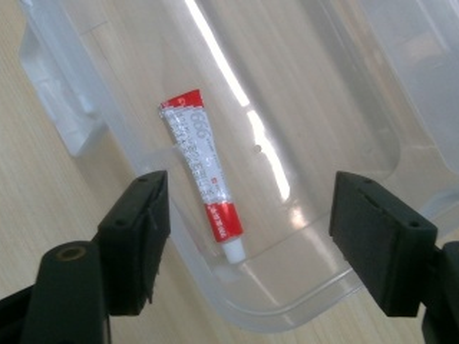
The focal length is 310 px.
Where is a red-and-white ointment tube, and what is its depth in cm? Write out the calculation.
Location: (182, 111)
Opposite edges: (178, 96), (230, 263)
Apparent size = sqrt((230 - 178)^2 + (263 - 96)^2) = 175 px
Real size ≈ 13.1 cm
Distance = focal length * real size / apparent size = 310 * 13.1 / 175 = 23.2 cm
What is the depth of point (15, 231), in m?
0.228
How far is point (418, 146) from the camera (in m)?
0.254
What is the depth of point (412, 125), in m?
0.254
